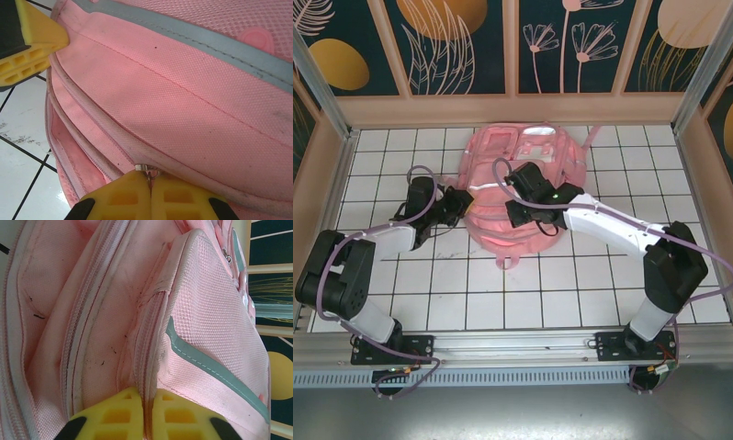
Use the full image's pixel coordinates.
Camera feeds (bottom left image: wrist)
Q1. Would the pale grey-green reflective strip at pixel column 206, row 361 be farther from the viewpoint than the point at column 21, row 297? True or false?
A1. true

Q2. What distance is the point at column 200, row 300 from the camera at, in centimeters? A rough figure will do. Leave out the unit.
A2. 12

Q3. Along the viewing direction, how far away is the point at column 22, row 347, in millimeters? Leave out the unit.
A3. 94

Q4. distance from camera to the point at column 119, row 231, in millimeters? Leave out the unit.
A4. 106

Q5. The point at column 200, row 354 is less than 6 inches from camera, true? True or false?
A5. true

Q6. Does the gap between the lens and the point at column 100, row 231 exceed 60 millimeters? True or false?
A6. true

